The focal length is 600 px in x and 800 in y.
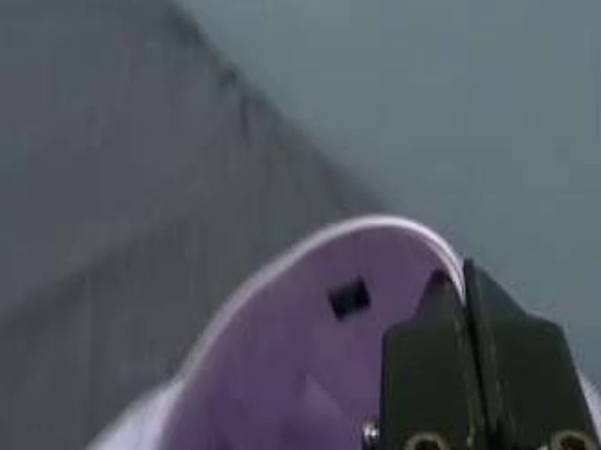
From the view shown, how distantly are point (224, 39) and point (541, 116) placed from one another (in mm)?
435

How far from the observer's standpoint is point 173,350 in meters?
0.437

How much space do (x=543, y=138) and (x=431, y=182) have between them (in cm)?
12.8

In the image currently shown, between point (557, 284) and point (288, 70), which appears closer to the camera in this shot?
point (557, 284)

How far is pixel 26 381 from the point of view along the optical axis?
15.90 inches

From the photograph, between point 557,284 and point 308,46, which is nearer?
point 557,284

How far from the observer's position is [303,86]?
0.692 m

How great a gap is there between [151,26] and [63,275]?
36.0cm

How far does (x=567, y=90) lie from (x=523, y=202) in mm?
85

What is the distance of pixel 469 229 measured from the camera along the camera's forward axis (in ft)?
1.833

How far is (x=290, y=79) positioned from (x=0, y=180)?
12.04 inches

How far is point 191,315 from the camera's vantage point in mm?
461

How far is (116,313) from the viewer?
451 millimetres

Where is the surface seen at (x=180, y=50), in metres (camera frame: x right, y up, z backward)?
(-0.134, 0.149, -0.739)

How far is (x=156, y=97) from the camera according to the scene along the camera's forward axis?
65.2cm

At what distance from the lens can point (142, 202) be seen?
0.537m

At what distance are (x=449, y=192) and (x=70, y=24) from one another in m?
0.440

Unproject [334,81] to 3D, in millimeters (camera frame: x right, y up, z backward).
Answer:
(39, 115, -655)

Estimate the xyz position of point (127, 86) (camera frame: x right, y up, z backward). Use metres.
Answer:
(-0.171, 0.103, -0.654)

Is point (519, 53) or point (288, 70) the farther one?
point (288, 70)

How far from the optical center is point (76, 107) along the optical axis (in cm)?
61.1
